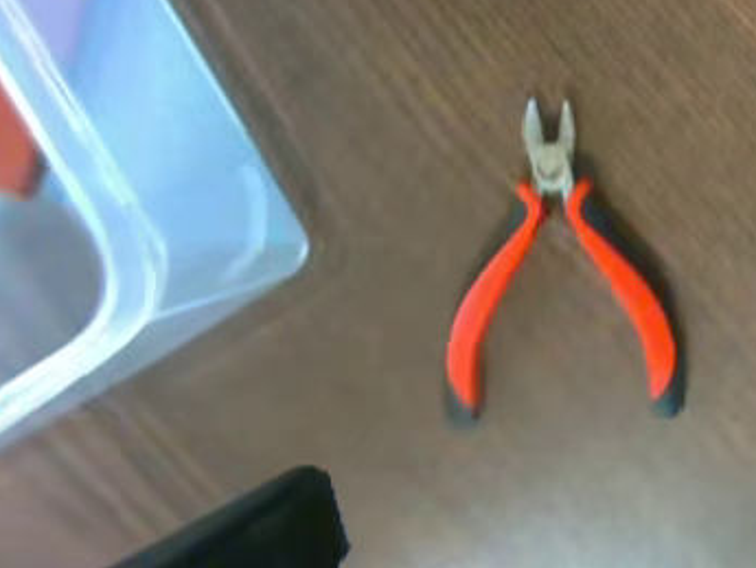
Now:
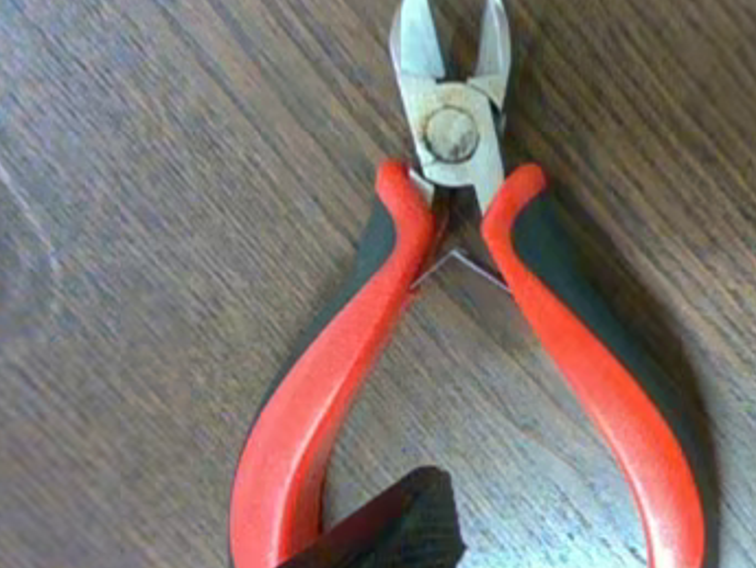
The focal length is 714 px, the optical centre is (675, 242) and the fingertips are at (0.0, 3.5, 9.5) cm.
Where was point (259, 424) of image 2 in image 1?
[464, 304]
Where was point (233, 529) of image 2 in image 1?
[448, 358]
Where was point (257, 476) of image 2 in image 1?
[462, 330]
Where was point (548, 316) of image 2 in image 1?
[597, 246]
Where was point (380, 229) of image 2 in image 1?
[517, 211]
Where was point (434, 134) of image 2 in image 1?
[543, 167]
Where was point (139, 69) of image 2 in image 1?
[397, 147]
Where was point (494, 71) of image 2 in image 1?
[567, 138]
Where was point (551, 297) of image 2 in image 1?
[598, 237]
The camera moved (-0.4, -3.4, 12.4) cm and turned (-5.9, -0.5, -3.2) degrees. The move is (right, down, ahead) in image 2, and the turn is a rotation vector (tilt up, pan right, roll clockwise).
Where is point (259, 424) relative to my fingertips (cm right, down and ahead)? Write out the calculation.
In image 1: (464, 304)
Lens distortion: small
With the camera's turn undone = (464, 304) rotated by (5.9, 0.5, 3.2) degrees = (470, 219)
Parallax in x = 470 − 259 = 211 px
Pixels from centre = 470 − 675 = -205 px
Depth = (focal length × move right − pixels from centre × move ahead) ÷ parallax = (714 × (-0.4) − (-205) × 12.4) ÷ 211 = (-285.6 − (-2542)) ÷ 211 = 2256.4 ÷ 211 = 10.7 cm
Right of the camera = (x − centre x) × depth ÷ focal length = (259 − 675) × 10.7 ÷ 714 = -6.2 cm
Down from the camera = (y − centre y) × depth ÷ focal length = (424 − 242) × 10.7 ÷ 714 = 2.7 cm
Offset = (right, down, depth) − fingertips = (-6.2, 2.7, 10.7) − (0.0, 3.5, 9.5) = (-6.2, -0.8, 1.2) cm
Is that point where the fingertips would close? no
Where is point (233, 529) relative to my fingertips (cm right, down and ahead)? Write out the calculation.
In image 1: (448, 358)
Lens distortion: small
With the camera's turn undone = (448, 358) rotated by (5.9, 0.5, 3.2) degrees = (453, 271)
Parallax in y = 271 − 529 = -258 px
Pixels from centre = 271 − 242 = 29 px
Depth = (focal length × move down − pixels from centre × move ahead) ÷ parallax = (714 × (-3.4) − 29 × 12.4) ÷ (-258) = (-2427.6 − 359.6) ÷ (-258) = -2787.2 ÷ (-258) = 10.8 cm
Right of the camera = (x − centre x) × depth ÷ focal length = (233 − 675) × 10.8 ÷ 714 = -6.7 cm
Down from the camera = (y − centre y) × depth ÷ focal length = (529 − 242) × 10.8 ÷ 714 = 4.3 cm
Offset = (right, down, depth) − fingertips = (-6.7, 4.3, 10.8) − (0.0, 3.5, 9.5) = (-6.7, 0.8, 1.3) cm
Is that point where the fingertips would close? no
